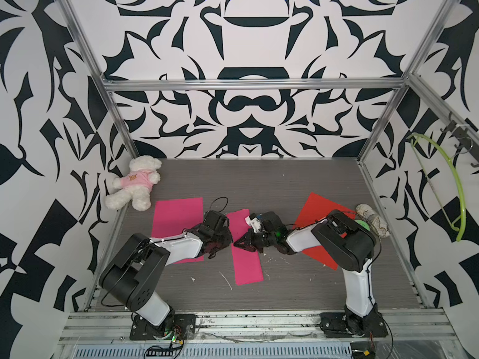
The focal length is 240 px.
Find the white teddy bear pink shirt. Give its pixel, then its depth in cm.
(136, 187), 101.5 cm
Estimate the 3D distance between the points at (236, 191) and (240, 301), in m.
0.465
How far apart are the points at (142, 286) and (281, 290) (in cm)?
53.9
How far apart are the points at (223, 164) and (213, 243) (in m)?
0.600
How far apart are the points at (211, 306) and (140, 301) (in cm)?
40.3
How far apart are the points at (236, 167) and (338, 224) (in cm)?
73.5
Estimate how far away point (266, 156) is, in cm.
126.3
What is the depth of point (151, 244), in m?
0.511
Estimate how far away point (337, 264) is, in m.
0.574
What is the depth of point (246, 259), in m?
0.891
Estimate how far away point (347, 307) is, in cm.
67.0
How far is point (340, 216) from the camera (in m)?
0.589
